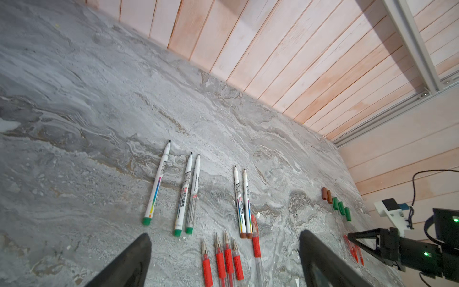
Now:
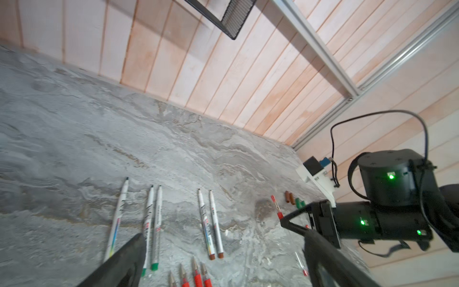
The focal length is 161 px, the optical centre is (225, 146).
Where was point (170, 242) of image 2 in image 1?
[204, 211]
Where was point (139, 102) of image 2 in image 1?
[184, 69]
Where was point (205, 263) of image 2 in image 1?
[235, 240]
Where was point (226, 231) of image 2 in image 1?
[258, 214]
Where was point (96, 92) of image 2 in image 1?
[147, 53]
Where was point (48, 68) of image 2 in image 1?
[107, 24]
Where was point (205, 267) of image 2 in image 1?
[236, 244]
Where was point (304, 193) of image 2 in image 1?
[343, 194]
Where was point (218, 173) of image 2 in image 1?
[254, 154]
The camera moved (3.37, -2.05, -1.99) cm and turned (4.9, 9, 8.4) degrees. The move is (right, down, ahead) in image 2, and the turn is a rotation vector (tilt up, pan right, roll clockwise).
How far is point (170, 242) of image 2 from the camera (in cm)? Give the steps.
Match in image 1: (204, 211)
Lens distortion: small, but non-square pixels can throw off triangulation
Estimated depth ~ 26.8 cm
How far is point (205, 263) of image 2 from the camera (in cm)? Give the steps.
Match in image 1: (235, 240)
Lens distortion: small, but non-square pixels can throw off triangulation
Estimated depth ~ 27.8 cm
